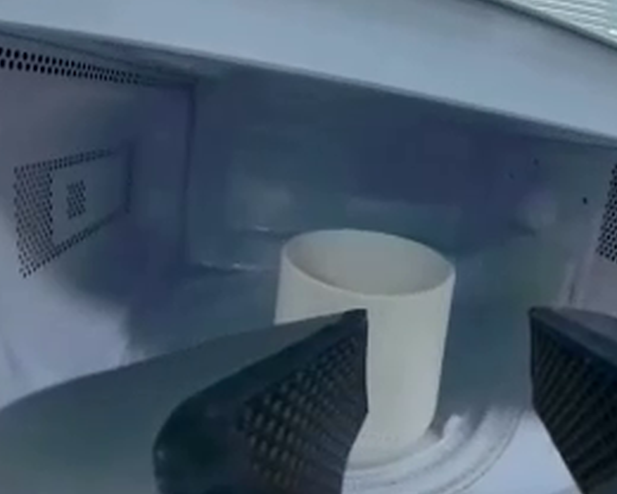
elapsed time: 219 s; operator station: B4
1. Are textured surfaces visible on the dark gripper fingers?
Yes, they are.
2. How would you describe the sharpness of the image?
Soft and somewhat blurry
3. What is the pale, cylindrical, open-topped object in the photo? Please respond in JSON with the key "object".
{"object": "cup"}
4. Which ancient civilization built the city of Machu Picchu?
Machu Picchu was built by the Inca civilization.
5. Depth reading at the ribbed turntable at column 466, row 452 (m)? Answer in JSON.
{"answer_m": 0.193}
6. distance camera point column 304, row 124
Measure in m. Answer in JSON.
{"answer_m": 0.352}
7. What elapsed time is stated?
219 s
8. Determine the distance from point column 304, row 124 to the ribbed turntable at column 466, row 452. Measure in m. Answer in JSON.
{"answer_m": 0.302}
